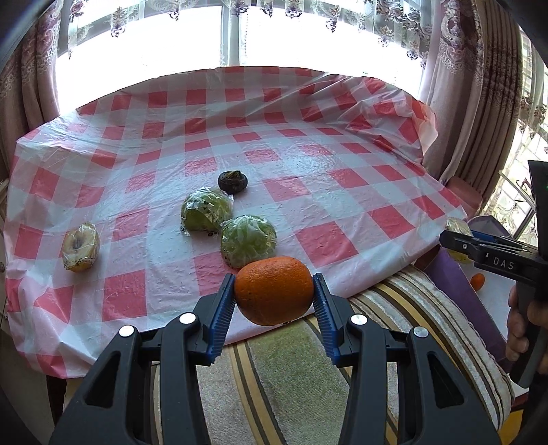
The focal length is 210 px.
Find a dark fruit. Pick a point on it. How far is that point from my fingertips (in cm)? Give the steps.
Where the fingertips would meet: at (274, 282), depth ≈ 13.1 cm
Dark fruit: at (233, 181), depth ≈ 27.9 cm
Ahead = object depth - fingertip depth = 27.9 - 13.1 = 14.8 cm
Right of the fingertips ≈ -5.7 cm
Down from the fingertips ≈ -9.7 cm
Distance = √(ahead² + right² + down²) = √(14.8² + (-5.7)² + (-9.7)²) = 18.6 cm
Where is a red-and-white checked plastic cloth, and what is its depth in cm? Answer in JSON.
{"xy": [328, 150], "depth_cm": 41.8}
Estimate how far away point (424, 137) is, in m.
0.422
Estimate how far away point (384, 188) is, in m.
0.326
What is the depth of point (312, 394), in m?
0.101
